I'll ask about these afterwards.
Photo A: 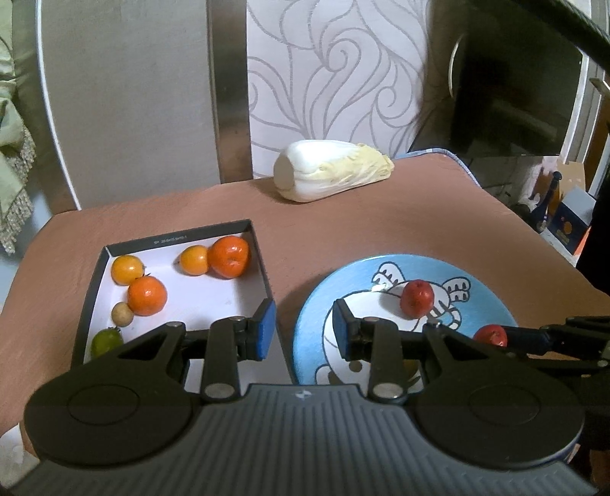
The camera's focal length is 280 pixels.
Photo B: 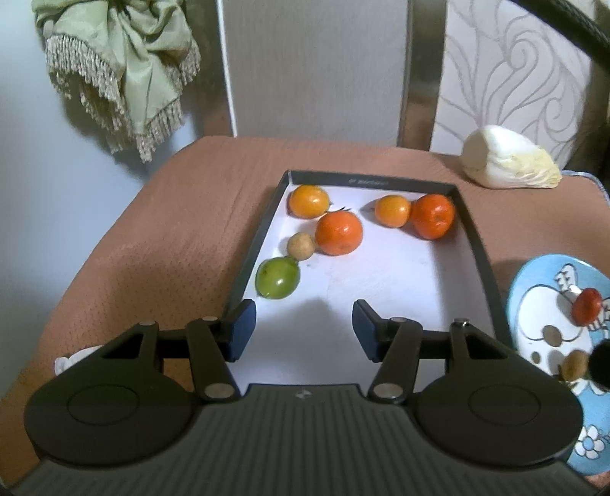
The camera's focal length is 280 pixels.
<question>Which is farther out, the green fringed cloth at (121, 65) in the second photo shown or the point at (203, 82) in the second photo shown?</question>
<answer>the point at (203, 82) in the second photo shown</answer>
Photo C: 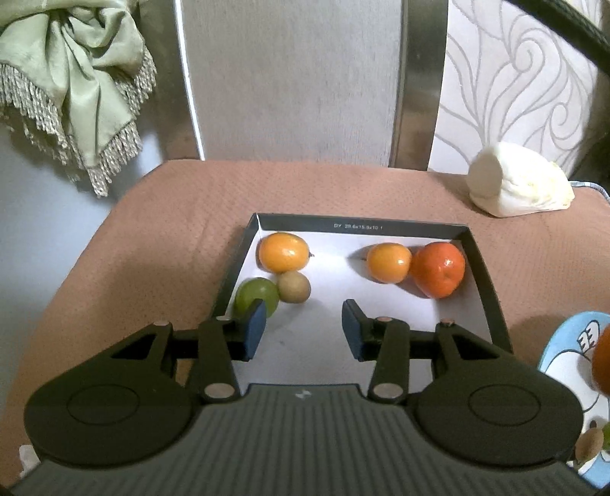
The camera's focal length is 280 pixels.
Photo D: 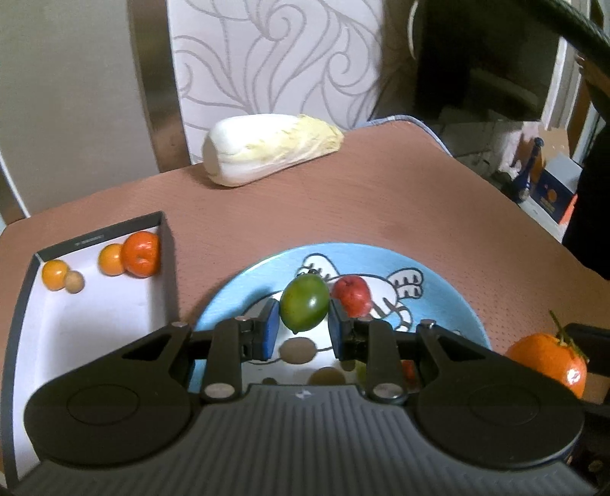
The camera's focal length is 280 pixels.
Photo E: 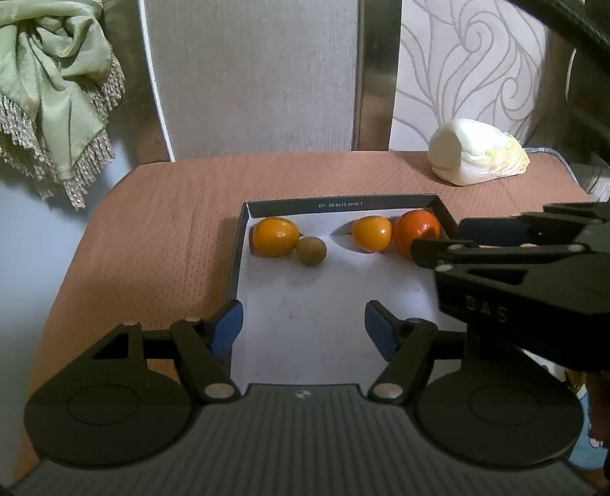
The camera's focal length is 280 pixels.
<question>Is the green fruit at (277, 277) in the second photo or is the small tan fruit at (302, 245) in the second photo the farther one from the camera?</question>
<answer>the small tan fruit</answer>
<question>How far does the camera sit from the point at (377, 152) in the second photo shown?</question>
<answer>about 15.4 inches</answer>
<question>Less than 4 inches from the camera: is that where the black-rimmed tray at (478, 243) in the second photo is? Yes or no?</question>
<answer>no</answer>
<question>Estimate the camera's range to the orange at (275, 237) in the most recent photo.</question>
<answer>about 8.8 inches</answer>
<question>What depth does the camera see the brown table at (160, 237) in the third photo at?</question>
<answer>about 10.4 inches</answer>
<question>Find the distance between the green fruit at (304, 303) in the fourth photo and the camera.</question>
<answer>about 5.7 inches</answer>
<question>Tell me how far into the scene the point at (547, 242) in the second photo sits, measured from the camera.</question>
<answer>about 9.7 inches</answer>
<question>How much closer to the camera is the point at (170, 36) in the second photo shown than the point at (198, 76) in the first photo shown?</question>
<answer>2.8 inches</answer>
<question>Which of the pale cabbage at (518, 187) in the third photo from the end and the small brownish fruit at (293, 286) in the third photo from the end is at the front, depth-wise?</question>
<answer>the small brownish fruit</answer>
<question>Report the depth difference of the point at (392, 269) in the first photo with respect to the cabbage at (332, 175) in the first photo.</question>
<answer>about -4.1 inches</answer>
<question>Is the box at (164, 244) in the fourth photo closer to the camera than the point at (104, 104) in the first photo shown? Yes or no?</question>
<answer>yes</answer>
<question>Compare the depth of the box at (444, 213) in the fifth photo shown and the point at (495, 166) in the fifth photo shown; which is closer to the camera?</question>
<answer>the box at (444, 213) in the fifth photo shown</answer>
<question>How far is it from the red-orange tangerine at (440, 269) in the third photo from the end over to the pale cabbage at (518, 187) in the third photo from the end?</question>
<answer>about 6.2 inches</answer>
